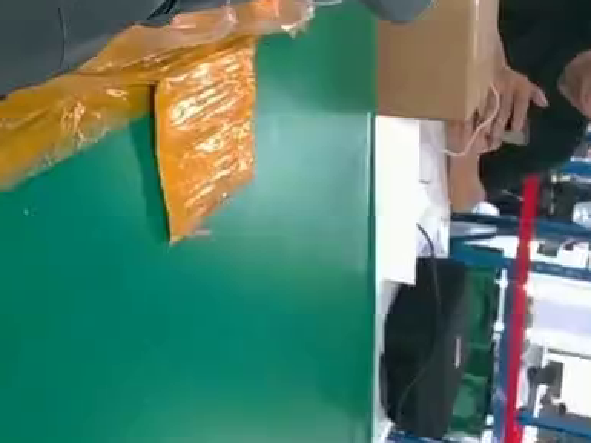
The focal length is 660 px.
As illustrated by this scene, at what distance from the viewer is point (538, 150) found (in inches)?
55.43

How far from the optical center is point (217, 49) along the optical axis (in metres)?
0.464

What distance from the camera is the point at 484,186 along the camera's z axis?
1435 millimetres

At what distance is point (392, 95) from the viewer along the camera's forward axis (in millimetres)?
817
